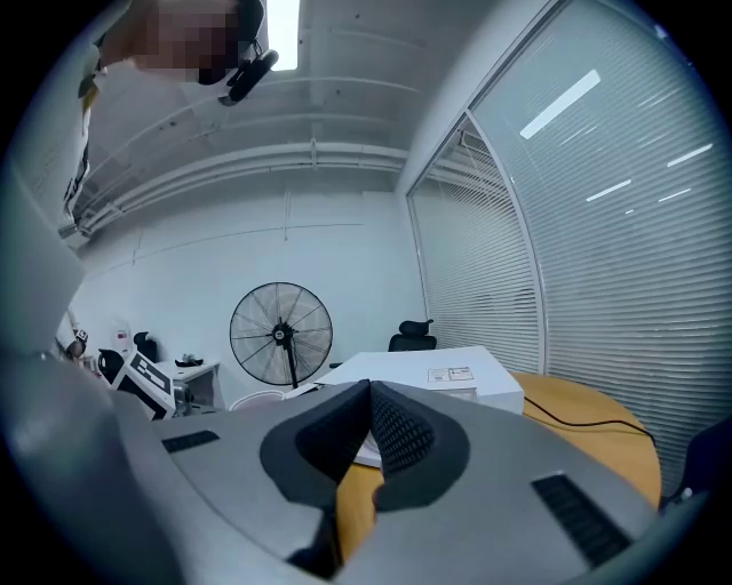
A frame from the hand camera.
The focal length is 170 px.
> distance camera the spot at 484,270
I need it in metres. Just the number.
1.03
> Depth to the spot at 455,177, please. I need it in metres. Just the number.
1.14
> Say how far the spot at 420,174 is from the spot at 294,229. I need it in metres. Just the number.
1.55
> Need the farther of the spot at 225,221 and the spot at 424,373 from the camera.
spot at 225,221
